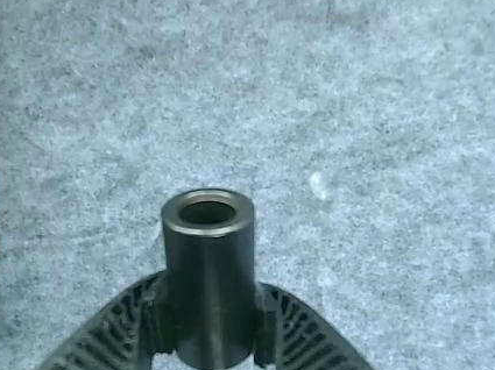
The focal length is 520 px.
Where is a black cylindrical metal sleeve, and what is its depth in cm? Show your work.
Pixel: (200, 274)
Endpoints: (207, 189), (212, 369)
Span in pixels = sqrt((212 - 207)^2 + (369 - 189)^2) = 180 px
Actual span: about 3.9 cm
Depth = focal length * actual span / span in pixels = 520 * 3.9 / 180 = 11.3 cm
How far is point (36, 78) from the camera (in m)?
0.195
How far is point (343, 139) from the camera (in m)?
0.175
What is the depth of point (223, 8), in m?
0.191
